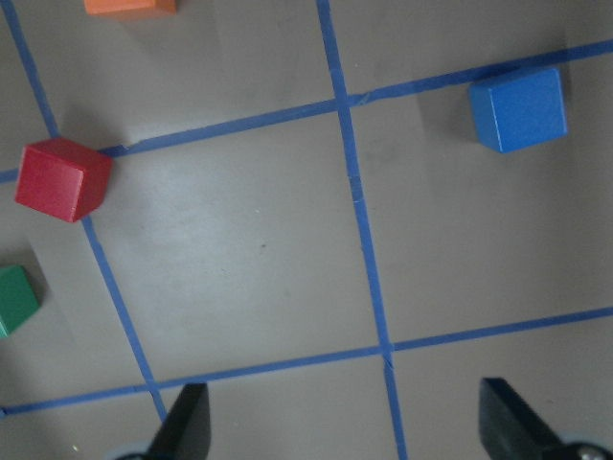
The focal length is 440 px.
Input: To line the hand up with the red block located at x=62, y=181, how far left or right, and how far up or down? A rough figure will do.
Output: Needs 20 cm left and 8 cm up to point at the red block located at x=62, y=181.
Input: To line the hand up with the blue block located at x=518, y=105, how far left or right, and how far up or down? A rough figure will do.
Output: Needs 14 cm right and 13 cm up to point at the blue block located at x=518, y=105.
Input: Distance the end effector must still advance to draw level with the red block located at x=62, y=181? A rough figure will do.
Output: 19 cm ahead.
